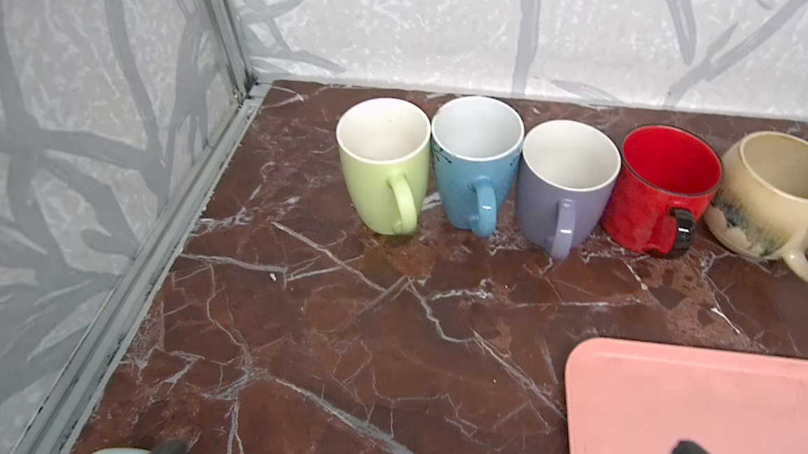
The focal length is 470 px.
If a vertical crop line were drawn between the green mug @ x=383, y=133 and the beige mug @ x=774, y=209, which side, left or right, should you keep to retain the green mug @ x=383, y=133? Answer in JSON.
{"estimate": "left"}
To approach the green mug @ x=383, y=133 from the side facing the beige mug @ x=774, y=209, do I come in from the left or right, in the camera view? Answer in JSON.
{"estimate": "right"}
